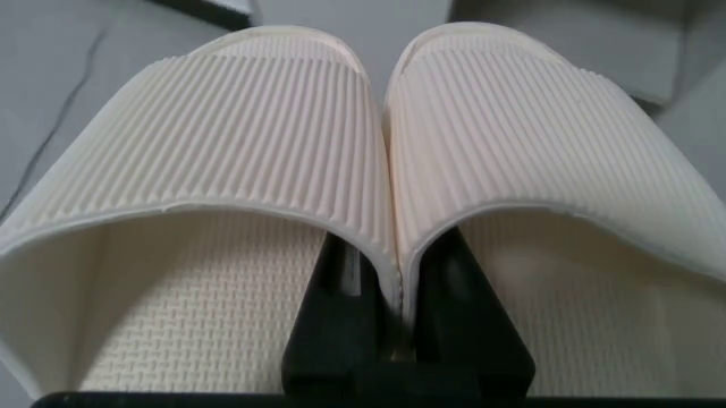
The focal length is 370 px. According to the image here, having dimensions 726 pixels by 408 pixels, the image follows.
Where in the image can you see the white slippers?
(374, 170)

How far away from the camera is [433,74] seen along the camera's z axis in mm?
131

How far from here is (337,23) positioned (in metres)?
0.44

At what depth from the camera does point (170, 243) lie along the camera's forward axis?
4.95 inches

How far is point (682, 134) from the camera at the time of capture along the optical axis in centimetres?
36.8

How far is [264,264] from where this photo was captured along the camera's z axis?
13.0cm

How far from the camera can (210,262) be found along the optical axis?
0.13 m

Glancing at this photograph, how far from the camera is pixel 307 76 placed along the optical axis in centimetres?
12.4

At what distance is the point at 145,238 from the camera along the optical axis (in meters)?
0.12
